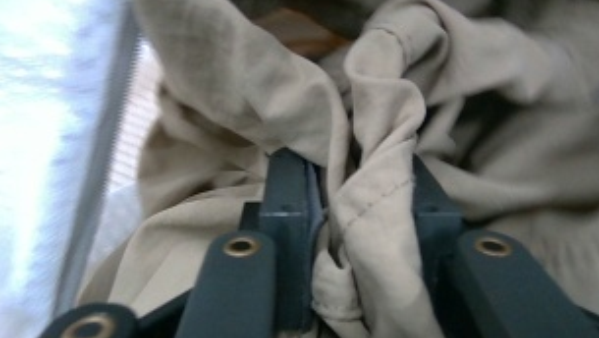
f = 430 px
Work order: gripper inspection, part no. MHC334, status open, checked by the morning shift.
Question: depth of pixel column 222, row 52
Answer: Approx. 9.2 cm.

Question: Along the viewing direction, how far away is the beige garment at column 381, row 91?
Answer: Approx. 8.4 cm.

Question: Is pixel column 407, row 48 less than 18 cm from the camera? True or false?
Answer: True.

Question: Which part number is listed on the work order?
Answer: MHC334

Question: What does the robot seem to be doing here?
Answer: Gripping a piece of fabric

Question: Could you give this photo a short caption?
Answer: Dark gripper holding bunched beige fabric

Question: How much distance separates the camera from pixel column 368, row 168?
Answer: Approx. 7.9 cm.

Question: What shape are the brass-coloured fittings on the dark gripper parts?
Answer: Round, like rings

